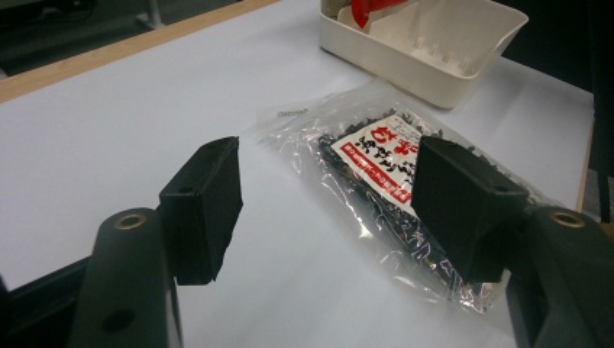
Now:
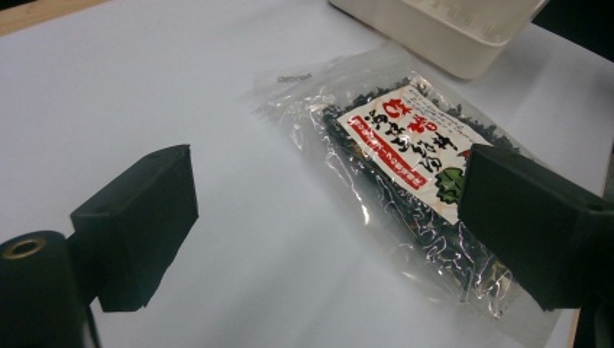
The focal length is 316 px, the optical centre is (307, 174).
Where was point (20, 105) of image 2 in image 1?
[57, 144]
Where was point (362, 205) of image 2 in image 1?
[356, 219]
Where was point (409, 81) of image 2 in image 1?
[394, 112]
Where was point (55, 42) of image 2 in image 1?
[86, 91]
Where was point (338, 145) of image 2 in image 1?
[332, 168]
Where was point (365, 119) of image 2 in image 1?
[356, 145]
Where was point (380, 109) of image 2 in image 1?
[368, 136]
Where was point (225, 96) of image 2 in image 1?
[232, 130]
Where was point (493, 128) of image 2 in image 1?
[471, 149]
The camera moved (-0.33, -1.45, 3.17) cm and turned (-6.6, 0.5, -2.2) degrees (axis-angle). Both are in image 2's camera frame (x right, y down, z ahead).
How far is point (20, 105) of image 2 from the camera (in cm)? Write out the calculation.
Match in image 1: (57, 144)
Lens distortion: small
Corrected for the turn = (57, 144) rotated by (6.6, -0.5, 2.2) degrees = (50, 96)
Shift in x = 50 - 20 = 30 px
Pixels from centre = 50 - 307 = -257 px
Depth = (focal length * move right - pixels from centre * move ahead) / shift = (316 * (-0.33) - (-257) * 3.17) / 30 = (-104.28 - (-814.69)) / 30 = 710.41 / 30 = 23.7 cm
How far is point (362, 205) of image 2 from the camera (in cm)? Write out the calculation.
Match in image 1: (356, 219)
Lens distortion: small
Corrected for the turn = (356, 219) rotated by (6.6, -0.5, 2.2) degrees = (352, 184)
Shift in y = 184 - 205 = -21 px
Pixels from centre = 184 - 174 = 10 px
Depth = (focal length * move down - pixels from centre * move ahead) / shift = (316 * (-1.45) - 10 * 3.17) / (-21) = (-458.2 - 31.7) / (-21) = -489.9 / (-21) = 23.3 cm
